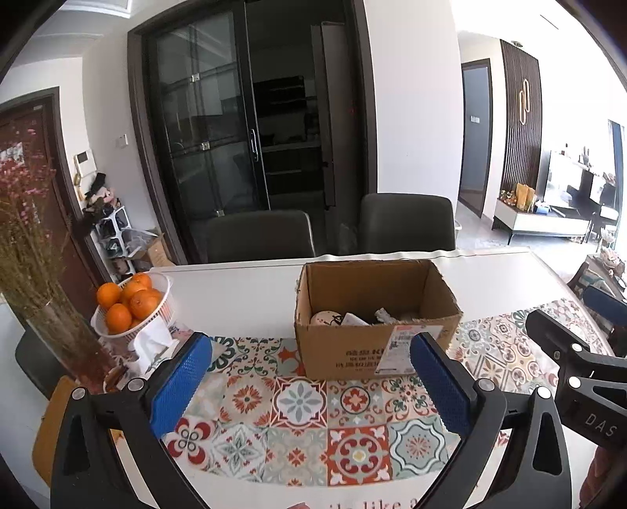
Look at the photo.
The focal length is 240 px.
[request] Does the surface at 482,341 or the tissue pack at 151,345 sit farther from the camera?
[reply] The surface at 482,341.
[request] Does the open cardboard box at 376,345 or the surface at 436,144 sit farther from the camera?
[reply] The surface at 436,144.
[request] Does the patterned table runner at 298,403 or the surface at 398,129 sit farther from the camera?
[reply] The surface at 398,129.
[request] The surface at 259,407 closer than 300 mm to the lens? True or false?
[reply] False.
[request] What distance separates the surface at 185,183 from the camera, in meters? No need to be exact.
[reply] 1.52 m.
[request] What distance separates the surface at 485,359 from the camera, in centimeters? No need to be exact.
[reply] 36 cm.
